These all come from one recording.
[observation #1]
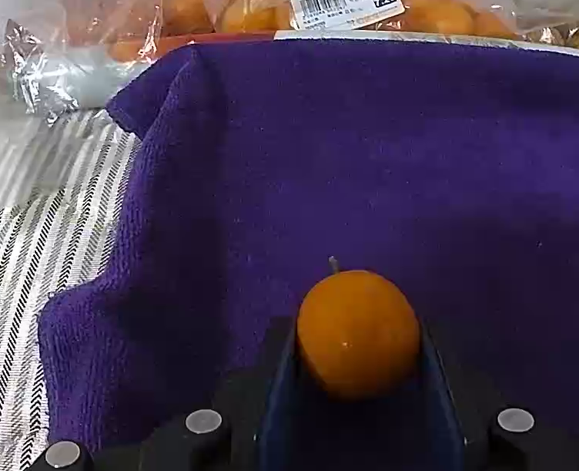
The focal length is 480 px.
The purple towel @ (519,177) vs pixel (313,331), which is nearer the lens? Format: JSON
{"result": "pixel (313,331)"}

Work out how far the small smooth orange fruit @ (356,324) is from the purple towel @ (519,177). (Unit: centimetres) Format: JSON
{"result_cm": 11.3}

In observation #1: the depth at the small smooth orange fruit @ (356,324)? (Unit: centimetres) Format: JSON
{"result_cm": 10.6}

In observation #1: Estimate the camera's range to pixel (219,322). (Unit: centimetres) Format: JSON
{"result_cm": 14.2}

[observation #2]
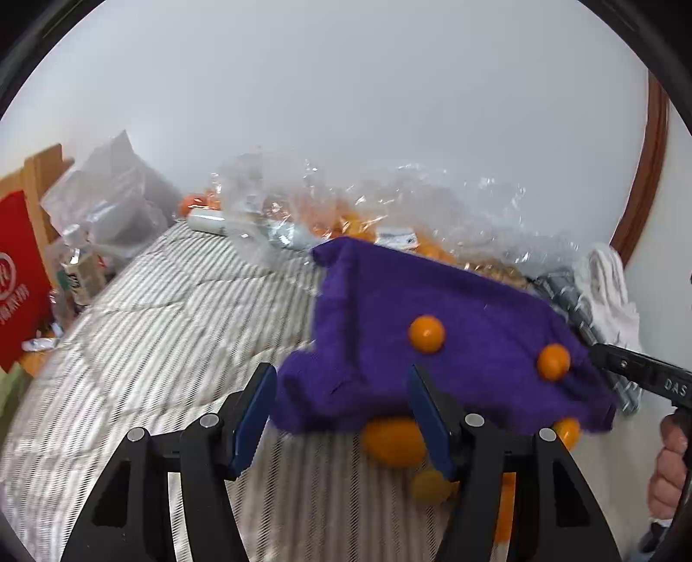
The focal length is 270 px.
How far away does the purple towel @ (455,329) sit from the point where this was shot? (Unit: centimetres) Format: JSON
{"result_cm": 26.3}

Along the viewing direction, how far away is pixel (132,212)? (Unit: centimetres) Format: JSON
{"result_cm": 31.2}

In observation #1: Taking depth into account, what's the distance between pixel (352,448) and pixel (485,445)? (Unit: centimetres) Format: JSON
{"result_cm": 5.4}

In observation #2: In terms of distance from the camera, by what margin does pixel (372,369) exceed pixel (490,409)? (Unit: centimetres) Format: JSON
{"result_cm": 5.1}

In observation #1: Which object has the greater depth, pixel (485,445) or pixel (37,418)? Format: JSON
{"result": "pixel (37,418)"}

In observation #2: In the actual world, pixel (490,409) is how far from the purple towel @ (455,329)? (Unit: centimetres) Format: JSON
{"result_cm": 12.5}

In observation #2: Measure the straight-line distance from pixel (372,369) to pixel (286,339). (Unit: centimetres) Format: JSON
{"result_cm": 7.2}

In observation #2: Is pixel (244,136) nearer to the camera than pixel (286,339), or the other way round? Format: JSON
{"result": "pixel (286,339)"}

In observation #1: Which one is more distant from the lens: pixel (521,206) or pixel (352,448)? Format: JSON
{"result": "pixel (521,206)"}

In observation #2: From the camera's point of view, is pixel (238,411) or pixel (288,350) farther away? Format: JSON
{"result": "pixel (288,350)"}

